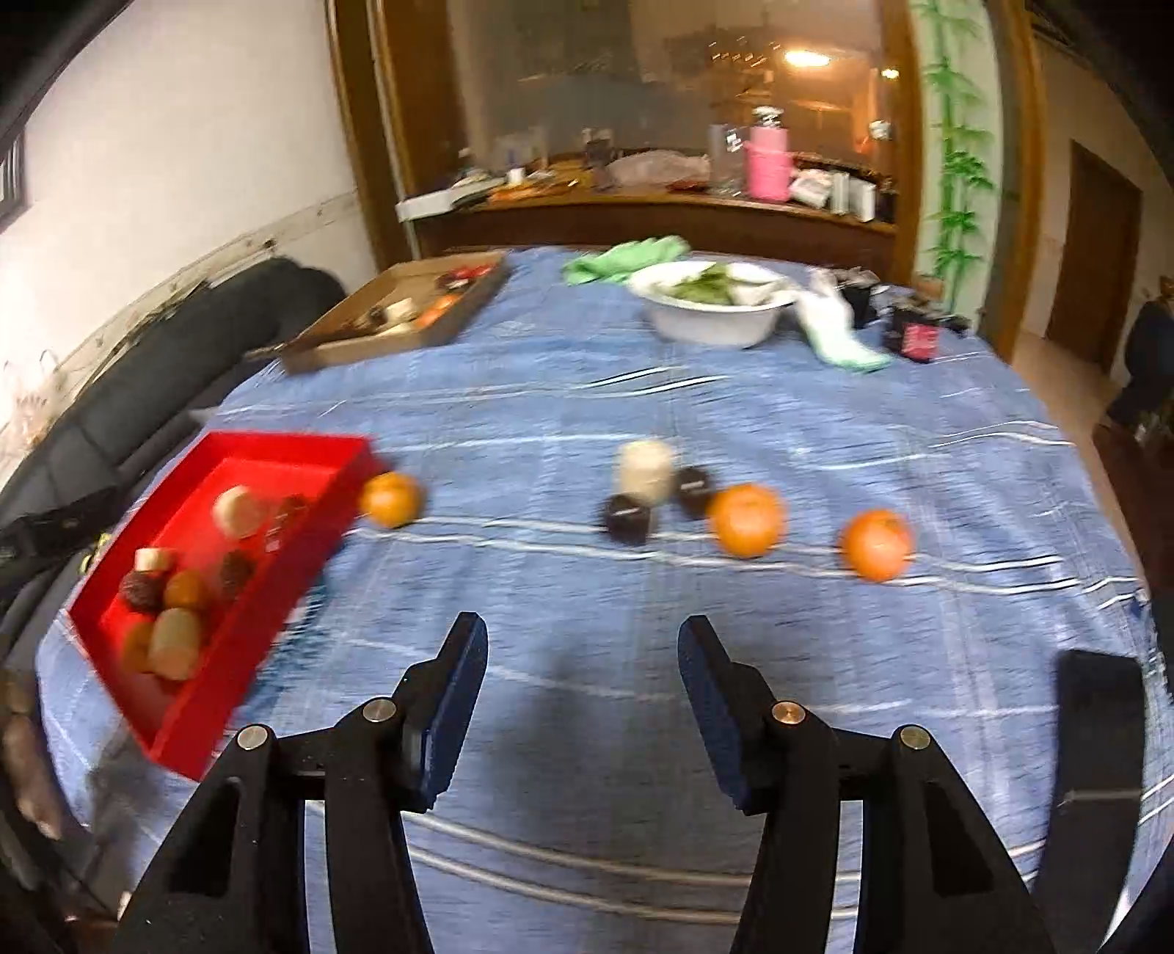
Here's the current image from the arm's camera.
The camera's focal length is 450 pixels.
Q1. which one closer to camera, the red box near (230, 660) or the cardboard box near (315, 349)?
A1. the red box

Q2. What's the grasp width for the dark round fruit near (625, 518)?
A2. approx. 2.4 centimeters

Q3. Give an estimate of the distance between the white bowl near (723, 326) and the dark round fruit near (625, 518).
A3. approx. 21.6 centimeters

